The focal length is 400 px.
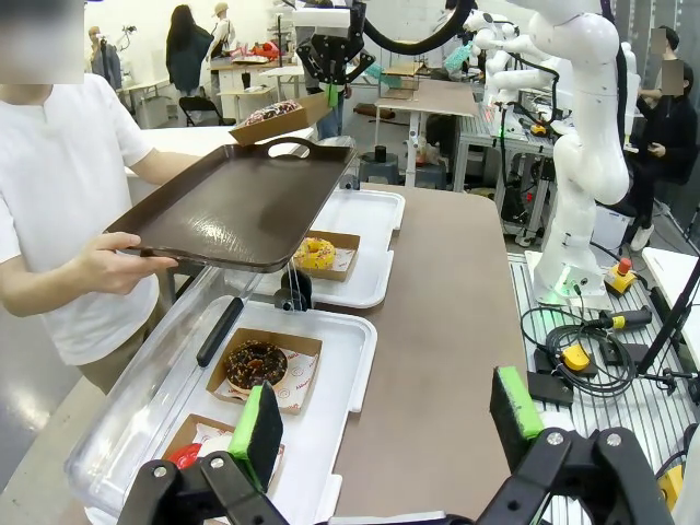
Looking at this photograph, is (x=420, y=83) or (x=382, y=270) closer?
(x=382, y=270)

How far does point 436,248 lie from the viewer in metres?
0.87

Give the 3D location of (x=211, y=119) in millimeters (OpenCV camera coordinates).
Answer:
(-1341, -1447, 3535)

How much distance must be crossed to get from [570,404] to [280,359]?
56.9cm

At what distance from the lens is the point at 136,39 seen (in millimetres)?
3575

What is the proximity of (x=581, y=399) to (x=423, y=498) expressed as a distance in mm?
464

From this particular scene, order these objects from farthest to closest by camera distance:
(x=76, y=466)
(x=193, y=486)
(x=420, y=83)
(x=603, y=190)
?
(x=420, y=83)
(x=603, y=190)
(x=76, y=466)
(x=193, y=486)

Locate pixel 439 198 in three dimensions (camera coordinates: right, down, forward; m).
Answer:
(0.252, -0.193, 1.075)

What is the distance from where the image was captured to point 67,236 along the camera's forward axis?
54.1 cm

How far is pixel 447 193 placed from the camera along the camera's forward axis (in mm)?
1101

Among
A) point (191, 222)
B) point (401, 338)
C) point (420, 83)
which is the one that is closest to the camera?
point (191, 222)

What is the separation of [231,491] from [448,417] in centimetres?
48.7

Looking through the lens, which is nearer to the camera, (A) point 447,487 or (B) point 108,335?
(A) point 447,487

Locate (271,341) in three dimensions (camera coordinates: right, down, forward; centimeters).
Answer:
(-12.1, 11.6, 60.9)

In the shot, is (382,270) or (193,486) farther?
(382,270)

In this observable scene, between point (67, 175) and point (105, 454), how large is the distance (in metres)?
0.47

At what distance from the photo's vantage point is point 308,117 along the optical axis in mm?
579

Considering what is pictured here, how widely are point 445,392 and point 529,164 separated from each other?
254.1cm

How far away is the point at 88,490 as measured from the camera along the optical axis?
0.878ft

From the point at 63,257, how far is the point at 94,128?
9.21 inches

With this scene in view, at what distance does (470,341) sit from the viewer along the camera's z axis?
642 mm

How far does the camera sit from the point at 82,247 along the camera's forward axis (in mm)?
570

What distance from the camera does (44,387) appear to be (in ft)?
4.89
